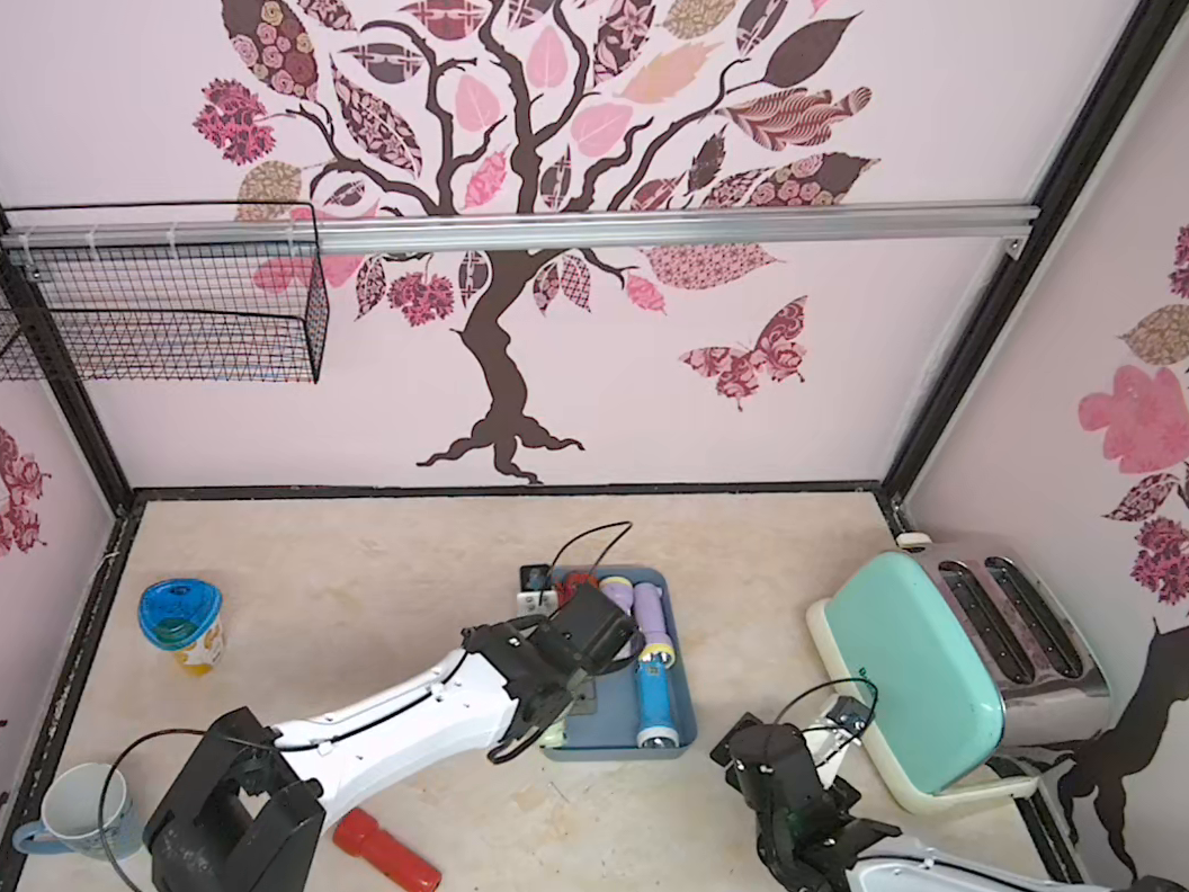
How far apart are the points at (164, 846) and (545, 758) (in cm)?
53.0
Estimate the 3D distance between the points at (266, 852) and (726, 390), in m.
0.956
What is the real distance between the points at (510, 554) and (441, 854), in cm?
43.8
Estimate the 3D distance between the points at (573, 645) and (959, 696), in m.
0.425
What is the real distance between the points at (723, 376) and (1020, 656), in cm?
52.8
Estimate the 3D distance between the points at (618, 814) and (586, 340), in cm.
61.5
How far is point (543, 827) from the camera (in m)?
0.908
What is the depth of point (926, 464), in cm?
121.2
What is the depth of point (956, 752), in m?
0.814
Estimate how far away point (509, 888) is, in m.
0.869
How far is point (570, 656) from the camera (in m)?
0.669
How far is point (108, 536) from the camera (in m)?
1.248
